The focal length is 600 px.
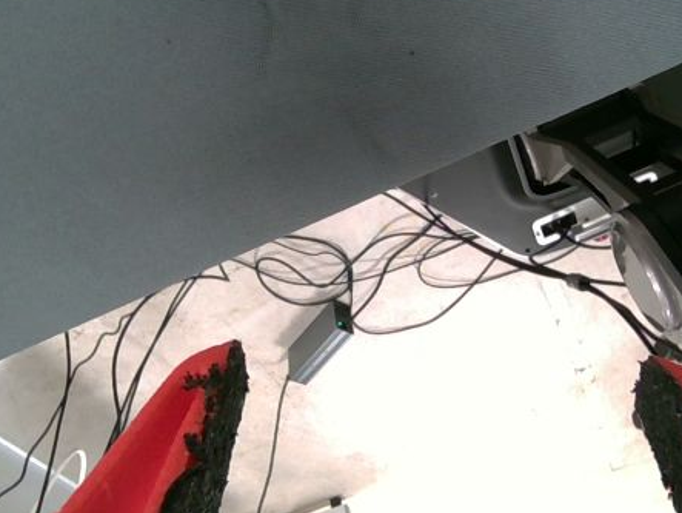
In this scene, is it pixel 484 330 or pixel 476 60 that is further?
pixel 484 330

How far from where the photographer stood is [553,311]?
150.0 cm

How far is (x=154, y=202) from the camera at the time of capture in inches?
7.76

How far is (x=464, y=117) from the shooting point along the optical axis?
18.9 centimetres

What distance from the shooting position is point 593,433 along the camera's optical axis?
72.92 inches

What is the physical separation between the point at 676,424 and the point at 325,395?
1566 mm

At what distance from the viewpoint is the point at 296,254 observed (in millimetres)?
1329

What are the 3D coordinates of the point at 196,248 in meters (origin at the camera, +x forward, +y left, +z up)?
(0.211, 0.049, 0.003)

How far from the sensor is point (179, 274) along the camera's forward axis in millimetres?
218

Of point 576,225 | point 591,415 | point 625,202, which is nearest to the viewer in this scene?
point 625,202

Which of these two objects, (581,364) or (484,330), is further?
(581,364)

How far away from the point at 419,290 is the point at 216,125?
1.255 m

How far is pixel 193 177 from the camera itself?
7.59 inches

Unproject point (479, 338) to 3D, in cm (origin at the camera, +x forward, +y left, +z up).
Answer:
(152.8, -35.7, -20.9)

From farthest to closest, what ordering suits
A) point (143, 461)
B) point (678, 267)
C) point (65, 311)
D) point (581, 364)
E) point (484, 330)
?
point (581, 364) > point (484, 330) > point (678, 267) > point (65, 311) > point (143, 461)

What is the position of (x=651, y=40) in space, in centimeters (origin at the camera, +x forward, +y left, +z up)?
(17.8, -9.8, 6.8)

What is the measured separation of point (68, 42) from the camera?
163mm

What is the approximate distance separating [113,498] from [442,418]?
1.738 meters

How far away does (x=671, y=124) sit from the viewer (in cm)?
62.7

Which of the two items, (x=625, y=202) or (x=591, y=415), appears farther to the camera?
(x=591, y=415)

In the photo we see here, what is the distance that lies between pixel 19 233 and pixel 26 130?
0.125 feet

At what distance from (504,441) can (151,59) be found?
6.073ft

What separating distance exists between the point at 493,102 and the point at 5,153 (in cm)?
14.8
